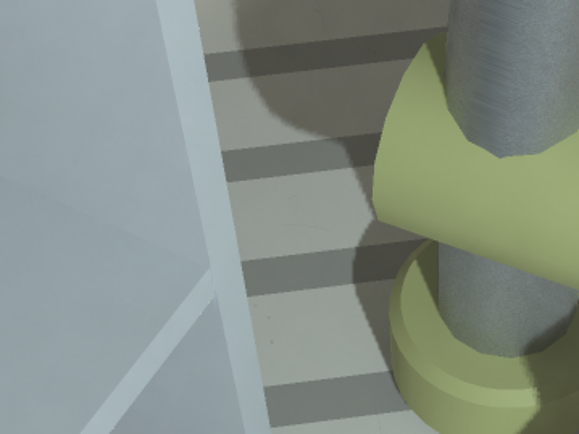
[INFO] the spot at pixel (79,305) camera distance: 27.3 centimeters
[INFO] range to the spot at pixel (568,84): 36.0 centimeters
[INFO] the spot at pixel (471,221) camera depth: 38.7 centimeters
[INFO] measured depth of the spot at pixel (570,244): 37.4 centimeters
[INFO] the spot at pixel (552,284) range from camera: 41.7 centimeters
[INFO] the spot at pixel (431,302) depth (from camera): 45.9 centimeters
[INFO] the spot at pixel (439,375) depth value: 44.2 centimeters
